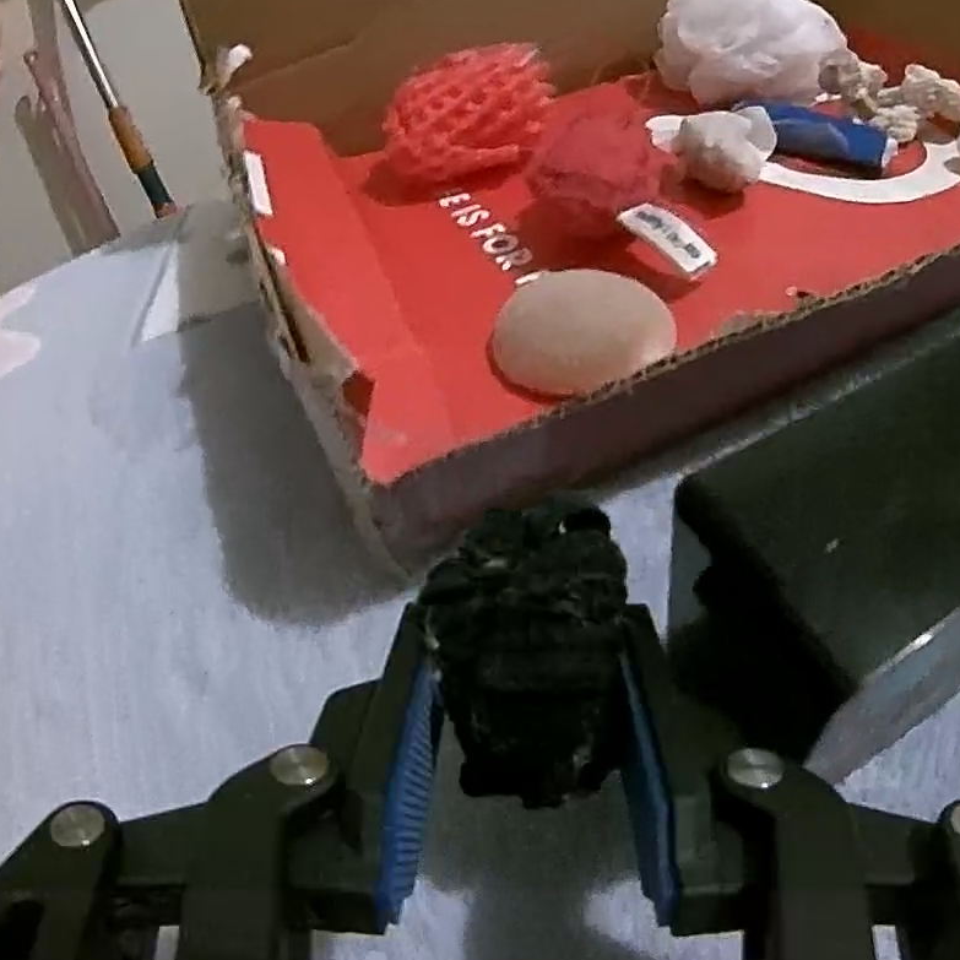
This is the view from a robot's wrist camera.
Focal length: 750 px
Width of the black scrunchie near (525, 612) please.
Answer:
Width-wise, the black scrunchie near (525, 612) comes in at 28 millimeters.
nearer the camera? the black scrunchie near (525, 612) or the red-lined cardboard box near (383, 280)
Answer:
Between the black scrunchie near (525, 612) and the red-lined cardboard box near (383, 280), the one that comes first in depth is the black scrunchie.
